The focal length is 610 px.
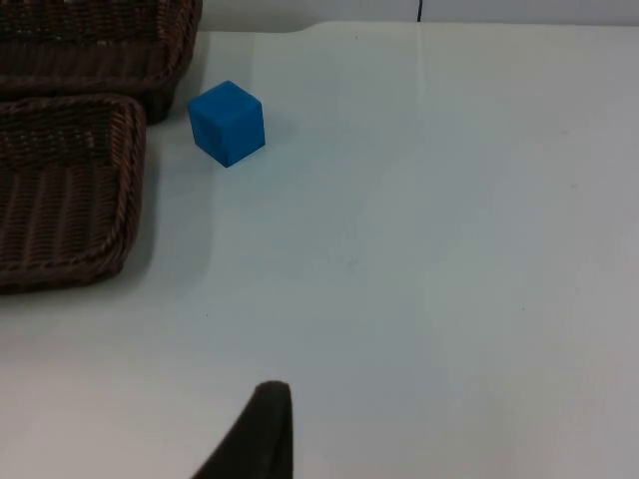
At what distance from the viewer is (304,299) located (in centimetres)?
47.1

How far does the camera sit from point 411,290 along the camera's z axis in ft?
1.561

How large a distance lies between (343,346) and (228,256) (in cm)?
12.7

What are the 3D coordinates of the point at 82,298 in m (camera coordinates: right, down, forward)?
(-0.183, 0.033, 0.475)

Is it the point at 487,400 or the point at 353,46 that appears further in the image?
the point at 353,46

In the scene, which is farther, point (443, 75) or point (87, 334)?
point (443, 75)

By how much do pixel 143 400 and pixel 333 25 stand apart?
503 millimetres

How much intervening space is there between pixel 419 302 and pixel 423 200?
11.3cm

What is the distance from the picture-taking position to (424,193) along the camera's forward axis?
0.546 meters

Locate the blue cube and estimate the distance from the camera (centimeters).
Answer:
(228, 123), 53.5 centimeters

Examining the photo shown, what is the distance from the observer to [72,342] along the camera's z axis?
1.474 ft

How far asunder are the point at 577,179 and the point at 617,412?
0.230 m

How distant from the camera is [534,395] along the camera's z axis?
1.372 ft

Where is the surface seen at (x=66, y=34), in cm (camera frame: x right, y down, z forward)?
(-27.7, -24.6, 67.7)

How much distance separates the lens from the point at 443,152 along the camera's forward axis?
581 mm

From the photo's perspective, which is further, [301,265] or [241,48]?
[241,48]

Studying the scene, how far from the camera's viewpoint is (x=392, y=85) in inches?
25.59

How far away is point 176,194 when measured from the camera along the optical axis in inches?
21.57
